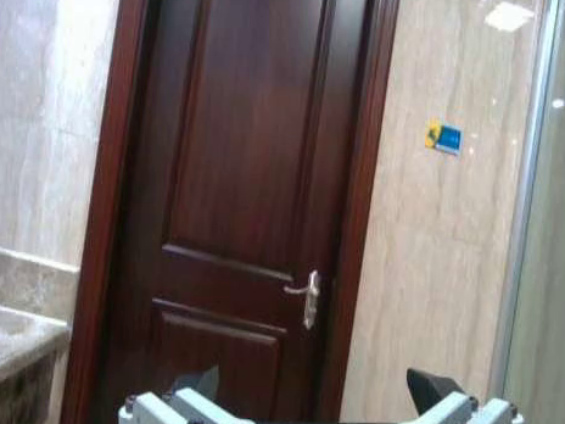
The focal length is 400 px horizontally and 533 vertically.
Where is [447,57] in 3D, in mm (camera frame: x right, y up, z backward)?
(539, 376, -1301)

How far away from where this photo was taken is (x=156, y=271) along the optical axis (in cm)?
125.9

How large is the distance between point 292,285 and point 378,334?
30.0 cm

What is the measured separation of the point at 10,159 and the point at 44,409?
546 millimetres

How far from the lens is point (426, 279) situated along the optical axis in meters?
1.26

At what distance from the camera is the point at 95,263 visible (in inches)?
45.21

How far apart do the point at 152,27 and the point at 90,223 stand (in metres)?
0.49

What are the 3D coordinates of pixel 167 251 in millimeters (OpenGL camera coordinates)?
(-366, -96, -1266)

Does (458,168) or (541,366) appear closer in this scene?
(541,366)

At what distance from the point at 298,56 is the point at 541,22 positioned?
82.5 cm

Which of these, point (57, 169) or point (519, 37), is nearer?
point (57, 169)

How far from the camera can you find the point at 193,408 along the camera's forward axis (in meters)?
0.15

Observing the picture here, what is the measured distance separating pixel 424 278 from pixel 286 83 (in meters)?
0.66

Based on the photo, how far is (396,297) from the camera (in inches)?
48.97

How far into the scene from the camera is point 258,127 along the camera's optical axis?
1.32m

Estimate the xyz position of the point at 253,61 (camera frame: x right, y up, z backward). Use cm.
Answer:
(-9.4, 36.9, -133.1)

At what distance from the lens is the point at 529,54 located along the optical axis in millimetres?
1338

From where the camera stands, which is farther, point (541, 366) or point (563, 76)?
point (563, 76)

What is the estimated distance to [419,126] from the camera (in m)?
1.28

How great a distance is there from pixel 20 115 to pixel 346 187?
988mm

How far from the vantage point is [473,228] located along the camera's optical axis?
128.4 cm
